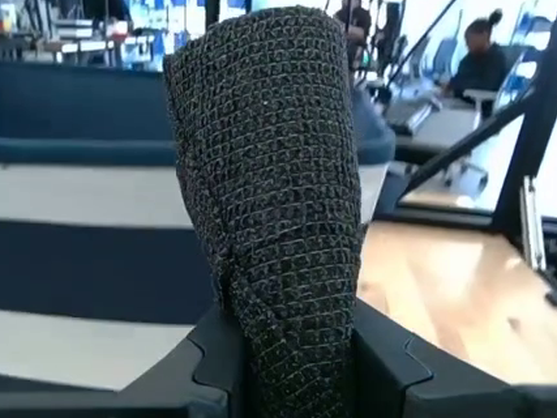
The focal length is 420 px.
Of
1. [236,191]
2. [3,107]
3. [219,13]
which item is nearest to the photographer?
[236,191]

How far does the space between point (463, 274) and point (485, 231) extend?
17.7 cm

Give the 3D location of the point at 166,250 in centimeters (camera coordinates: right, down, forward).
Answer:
(-5.2, 1.9, 18.9)

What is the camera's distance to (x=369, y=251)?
663mm

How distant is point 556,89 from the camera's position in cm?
66.1

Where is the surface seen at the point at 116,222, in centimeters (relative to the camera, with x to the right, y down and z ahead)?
(-7.2, 0.6, 18.1)

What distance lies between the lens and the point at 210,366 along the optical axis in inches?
2.46

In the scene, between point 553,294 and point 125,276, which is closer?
point 125,276

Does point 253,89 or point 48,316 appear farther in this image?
point 48,316

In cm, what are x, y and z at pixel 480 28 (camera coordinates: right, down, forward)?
(146.9, -132.1, 324.9)

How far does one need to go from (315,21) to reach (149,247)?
13.2 cm

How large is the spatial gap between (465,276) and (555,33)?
1.209 ft

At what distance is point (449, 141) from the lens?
3.486 feet

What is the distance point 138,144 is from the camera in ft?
0.560

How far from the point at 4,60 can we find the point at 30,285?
34.5cm

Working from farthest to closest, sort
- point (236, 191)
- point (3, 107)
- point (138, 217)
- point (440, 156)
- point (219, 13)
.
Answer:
point (219, 13)
point (440, 156)
point (3, 107)
point (138, 217)
point (236, 191)

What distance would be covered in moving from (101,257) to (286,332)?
14.1 cm

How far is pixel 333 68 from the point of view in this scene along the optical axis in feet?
0.292

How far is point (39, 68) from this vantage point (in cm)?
42.8

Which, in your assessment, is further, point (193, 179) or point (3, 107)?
point (3, 107)

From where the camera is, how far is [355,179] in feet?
0.288

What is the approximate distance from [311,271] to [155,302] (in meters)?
0.145

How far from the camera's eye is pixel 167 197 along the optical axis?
0.583 feet
